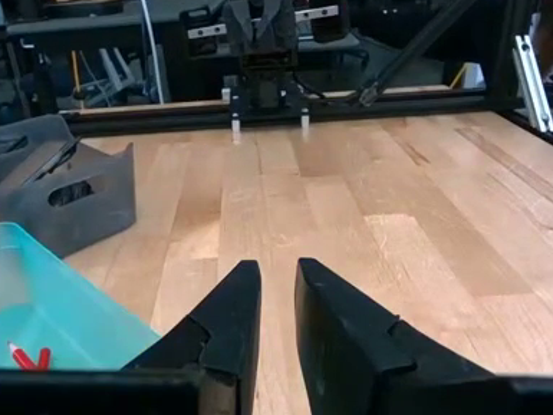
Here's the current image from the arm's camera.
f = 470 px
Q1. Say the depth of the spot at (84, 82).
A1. Roughly 94.0 in.

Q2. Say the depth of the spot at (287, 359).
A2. Roughly 12.0 in.

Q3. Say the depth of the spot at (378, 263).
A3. Roughly 15.7 in.

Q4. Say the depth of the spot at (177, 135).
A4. Roughly 27.9 in.

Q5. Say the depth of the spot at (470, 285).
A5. Roughly 14.6 in.

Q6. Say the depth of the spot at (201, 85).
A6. Roughly 41.8 in.

